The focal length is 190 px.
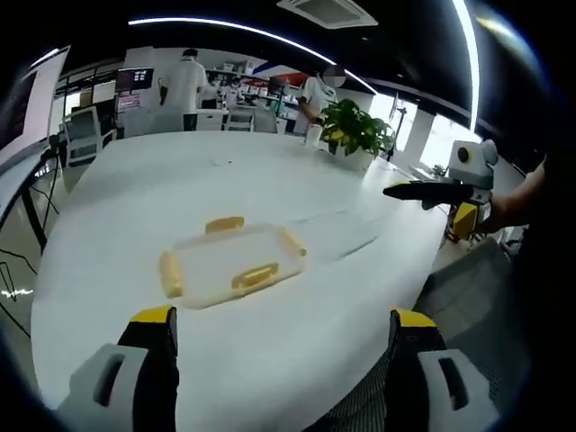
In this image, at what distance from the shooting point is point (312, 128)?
1.039 meters

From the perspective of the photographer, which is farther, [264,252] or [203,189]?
[203,189]

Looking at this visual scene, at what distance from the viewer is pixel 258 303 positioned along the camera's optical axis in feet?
0.681

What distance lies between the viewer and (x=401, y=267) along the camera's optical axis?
324 millimetres

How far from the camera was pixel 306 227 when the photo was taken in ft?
1.187

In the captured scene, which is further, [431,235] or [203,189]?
[431,235]

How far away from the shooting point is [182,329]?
0.153 meters

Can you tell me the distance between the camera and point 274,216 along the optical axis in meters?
0.367

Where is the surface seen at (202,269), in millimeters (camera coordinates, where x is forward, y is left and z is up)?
(225, 108, -61)

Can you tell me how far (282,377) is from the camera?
14.0 cm

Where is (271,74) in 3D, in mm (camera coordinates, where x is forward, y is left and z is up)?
(4355, 423, 4358)

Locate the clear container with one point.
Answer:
(230,264)

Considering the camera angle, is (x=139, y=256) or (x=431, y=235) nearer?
(x=139, y=256)

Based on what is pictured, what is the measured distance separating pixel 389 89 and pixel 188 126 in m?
5.629

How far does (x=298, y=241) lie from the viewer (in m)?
0.299

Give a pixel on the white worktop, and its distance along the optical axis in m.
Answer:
[180,180], 0.407 m

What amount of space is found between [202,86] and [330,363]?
3082mm

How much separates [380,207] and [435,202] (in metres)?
0.333

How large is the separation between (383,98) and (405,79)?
110.5cm
